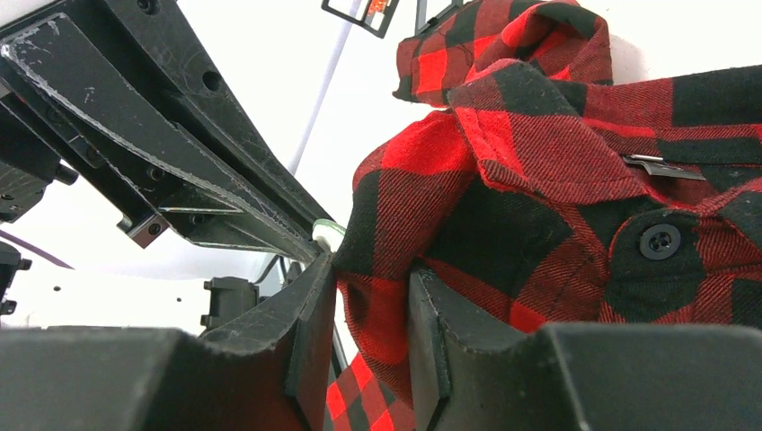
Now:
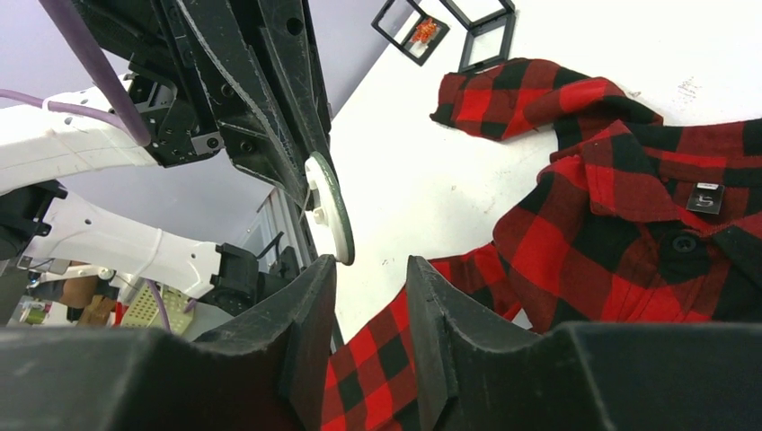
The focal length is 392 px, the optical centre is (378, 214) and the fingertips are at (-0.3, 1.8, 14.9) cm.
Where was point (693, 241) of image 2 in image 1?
[675, 235]
